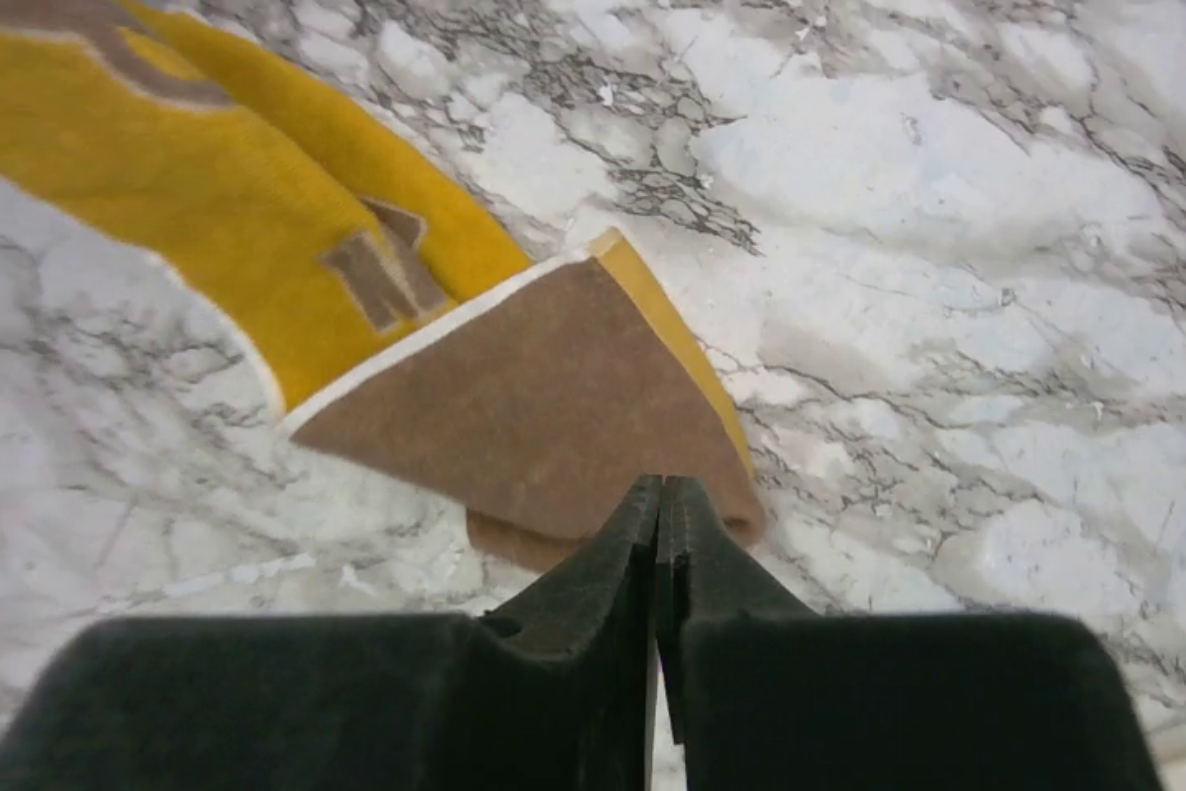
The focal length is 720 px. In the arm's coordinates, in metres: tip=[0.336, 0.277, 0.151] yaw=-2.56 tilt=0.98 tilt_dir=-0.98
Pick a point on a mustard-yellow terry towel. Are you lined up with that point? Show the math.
Mustard-yellow terry towel: at (503, 378)
Spot straight below the gripper: (684, 480)
Offset right in the picture ≈ -0.065 m
Offset up in the picture ≈ 0.038 m
Picture right, in the arm's axes = (cos(yaw), sin(yaw)) = (cos(-2.56), sin(-2.56)) = (-0.836, -0.549)
Picture up, in the arm's axes = (-sin(yaw), cos(yaw)) = (0.549, -0.836)
Move = offset right * picture right + offset up * picture up = -0.065 * (-0.836, -0.549) + 0.038 * (0.549, -0.836) = (0.075, 0.004) m
Target = tip + move = (0.336, 0.277) + (0.075, 0.004) = (0.411, 0.281) m
Distance to move = sqrt(0.075^2 + 0.004^2) = 0.075 m
Lined up (within 0.02 m)? 0.075 >= 0.02, so no
